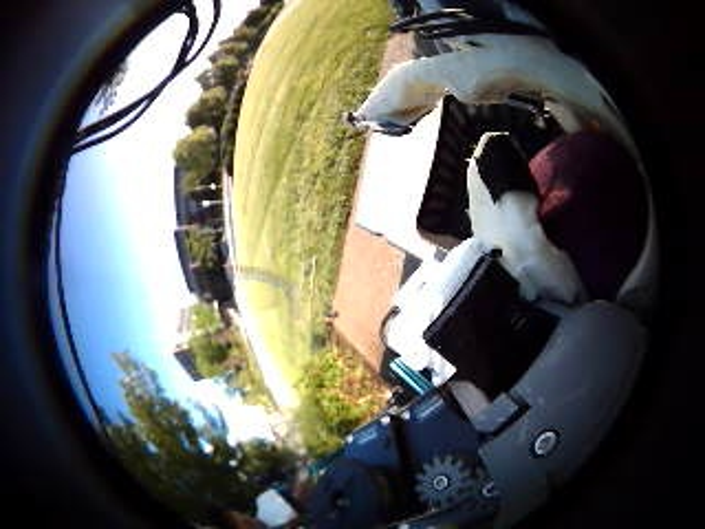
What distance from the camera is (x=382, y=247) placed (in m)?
1.288

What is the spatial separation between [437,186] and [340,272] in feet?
4.919

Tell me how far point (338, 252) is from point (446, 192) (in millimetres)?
1400

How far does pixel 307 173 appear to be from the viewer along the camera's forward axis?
1841mm

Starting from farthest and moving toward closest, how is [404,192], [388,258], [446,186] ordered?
[388,258], [404,192], [446,186]

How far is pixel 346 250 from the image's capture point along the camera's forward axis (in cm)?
161.4

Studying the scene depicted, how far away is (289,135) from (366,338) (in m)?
2.955

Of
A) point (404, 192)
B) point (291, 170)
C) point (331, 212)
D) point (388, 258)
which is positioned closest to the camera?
point (404, 192)

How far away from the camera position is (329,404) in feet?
4.699

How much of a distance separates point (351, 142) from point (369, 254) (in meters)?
0.988

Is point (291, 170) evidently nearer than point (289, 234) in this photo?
Yes

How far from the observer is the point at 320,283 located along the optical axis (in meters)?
2.085

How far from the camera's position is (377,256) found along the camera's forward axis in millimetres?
1345

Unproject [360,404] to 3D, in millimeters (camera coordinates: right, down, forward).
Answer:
(99, 1573, 1461)

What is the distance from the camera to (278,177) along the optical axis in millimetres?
2551

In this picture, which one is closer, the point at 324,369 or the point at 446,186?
the point at 446,186

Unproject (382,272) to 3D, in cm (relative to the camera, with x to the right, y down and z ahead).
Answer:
(25.2, 9.4, 133.9)

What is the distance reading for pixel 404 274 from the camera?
118.5cm

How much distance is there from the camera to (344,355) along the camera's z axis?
78.71 inches

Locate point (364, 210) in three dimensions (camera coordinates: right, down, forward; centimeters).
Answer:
(5.4, -20.0, 64.8)

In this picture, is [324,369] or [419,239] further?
[324,369]

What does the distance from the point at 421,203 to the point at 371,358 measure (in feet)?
5.949

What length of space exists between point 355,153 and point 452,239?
122.0 centimetres
